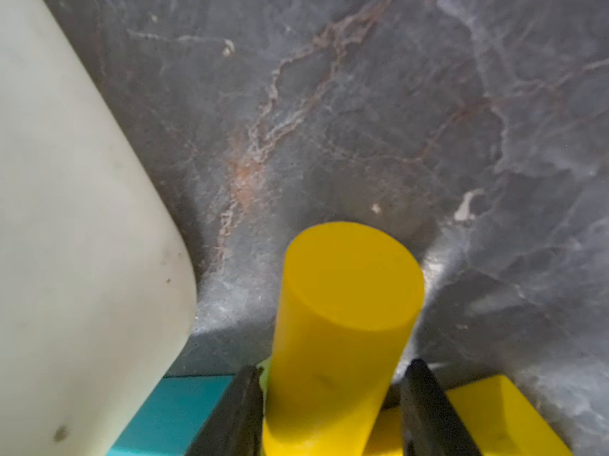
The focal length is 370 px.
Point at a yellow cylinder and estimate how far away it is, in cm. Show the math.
Location: (334, 410)
Edges: (273, 349), (395, 366)
Size in pixels = √((395 − 273)² + (366 − 349)²) = 123 px
Real size ≈ 2.7 cm
Distance from the camera = focal length × real size ÷ size in pixels = 370 × 2.7 ÷ 123 = 8.1 cm
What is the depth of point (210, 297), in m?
0.125
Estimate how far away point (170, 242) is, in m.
0.107
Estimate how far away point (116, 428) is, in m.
0.090
